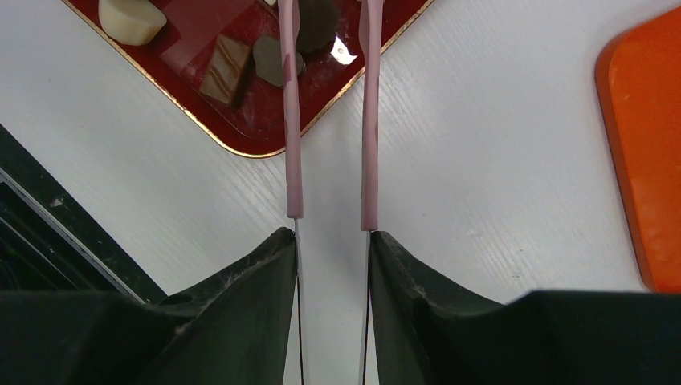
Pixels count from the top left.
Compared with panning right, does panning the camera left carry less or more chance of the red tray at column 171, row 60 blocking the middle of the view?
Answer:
more
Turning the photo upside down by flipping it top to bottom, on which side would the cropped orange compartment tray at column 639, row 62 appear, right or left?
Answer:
right
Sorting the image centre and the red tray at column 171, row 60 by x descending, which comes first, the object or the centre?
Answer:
the centre
